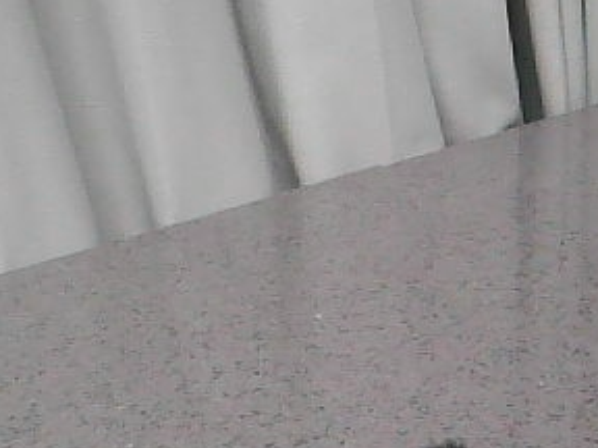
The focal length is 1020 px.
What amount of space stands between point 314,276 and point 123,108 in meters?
0.170

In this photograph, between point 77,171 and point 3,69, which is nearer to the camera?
point 3,69

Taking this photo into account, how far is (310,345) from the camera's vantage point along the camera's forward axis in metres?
0.535

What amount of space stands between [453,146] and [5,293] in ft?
1.156

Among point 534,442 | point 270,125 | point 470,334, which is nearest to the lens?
point 534,442

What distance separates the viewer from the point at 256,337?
0.552 m

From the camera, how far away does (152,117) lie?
2.177ft

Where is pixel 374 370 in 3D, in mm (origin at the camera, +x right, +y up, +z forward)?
(37, -72, 502)

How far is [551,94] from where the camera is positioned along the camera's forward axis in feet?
2.776

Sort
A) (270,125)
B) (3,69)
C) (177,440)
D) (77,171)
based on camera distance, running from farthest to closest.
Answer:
(270,125) > (77,171) > (3,69) > (177,440)

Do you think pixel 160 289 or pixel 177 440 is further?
pixel 160 289

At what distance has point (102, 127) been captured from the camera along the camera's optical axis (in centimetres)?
67.3

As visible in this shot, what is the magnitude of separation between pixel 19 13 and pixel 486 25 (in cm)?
37.2

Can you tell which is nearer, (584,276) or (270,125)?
(584,276)

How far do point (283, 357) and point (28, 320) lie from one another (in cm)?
16.6

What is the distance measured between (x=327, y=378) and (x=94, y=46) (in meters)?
0.277

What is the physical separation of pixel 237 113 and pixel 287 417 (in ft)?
0.929

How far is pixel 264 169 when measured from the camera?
0.729m

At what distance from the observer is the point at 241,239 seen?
2.218 ft

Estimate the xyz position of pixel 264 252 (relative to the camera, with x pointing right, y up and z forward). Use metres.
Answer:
(-0.022, -0.018, 0.654)

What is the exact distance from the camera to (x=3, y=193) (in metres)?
0.630

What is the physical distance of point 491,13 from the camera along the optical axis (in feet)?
2.662

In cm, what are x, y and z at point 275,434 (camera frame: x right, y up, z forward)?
(-1.1, -9.5, 46.3)
